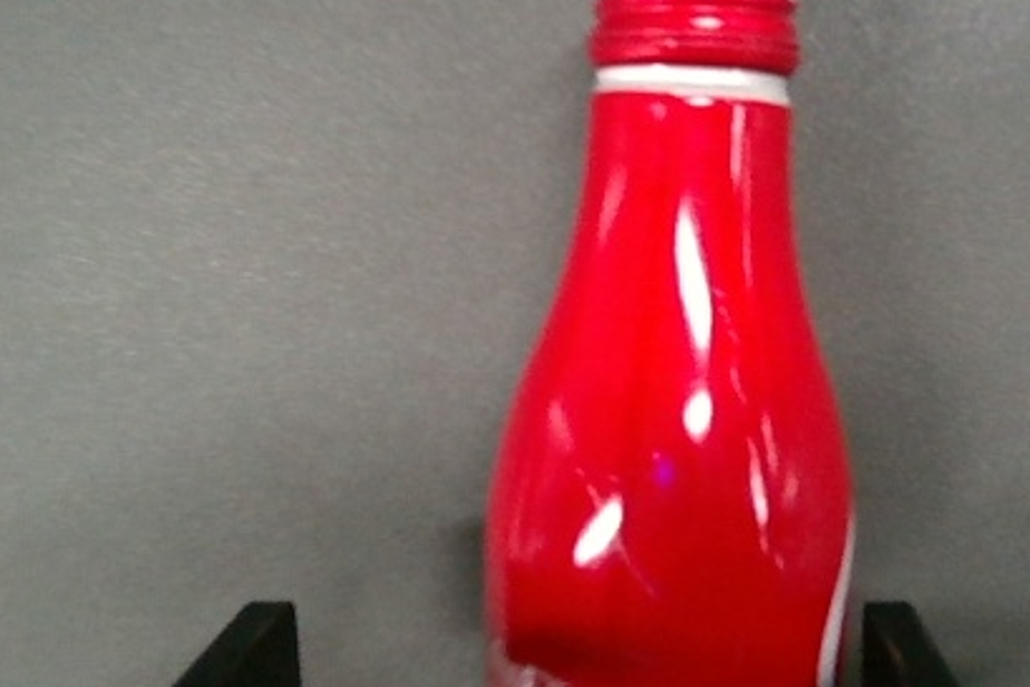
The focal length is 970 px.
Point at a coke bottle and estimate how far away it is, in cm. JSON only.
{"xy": [671, 413], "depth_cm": 11.7}
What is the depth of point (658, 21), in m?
0.12
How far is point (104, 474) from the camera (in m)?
0.18
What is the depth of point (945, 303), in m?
0.15
